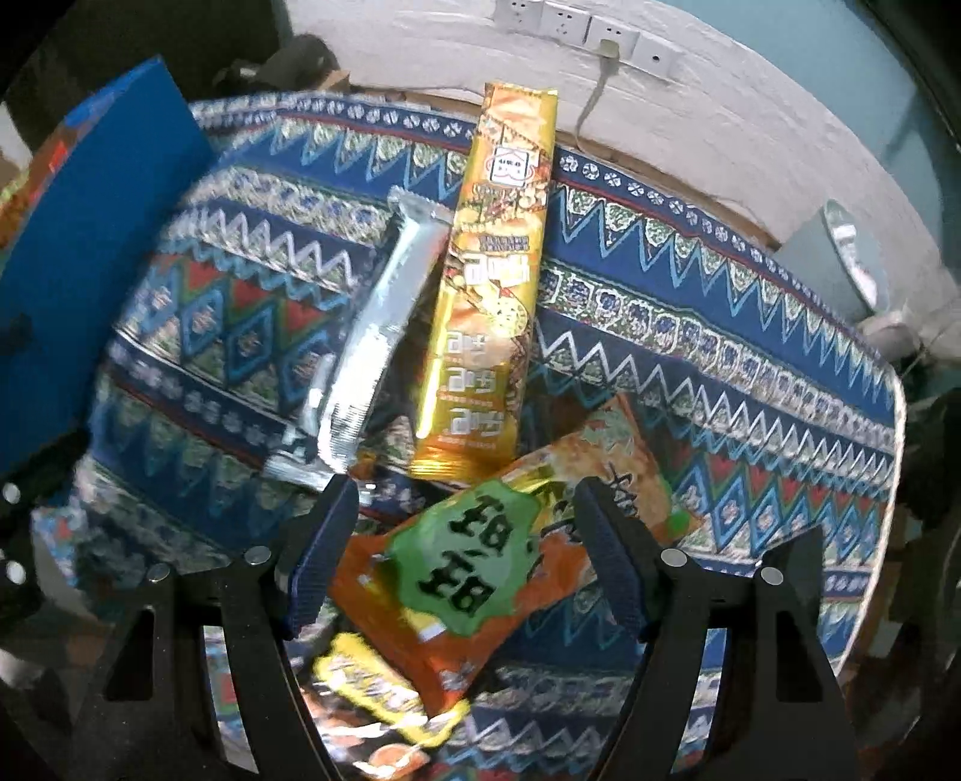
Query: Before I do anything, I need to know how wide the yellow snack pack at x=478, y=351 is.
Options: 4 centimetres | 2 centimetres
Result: 4 centimetres
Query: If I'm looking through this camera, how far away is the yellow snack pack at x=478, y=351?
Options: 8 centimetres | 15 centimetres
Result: 15 centimetres
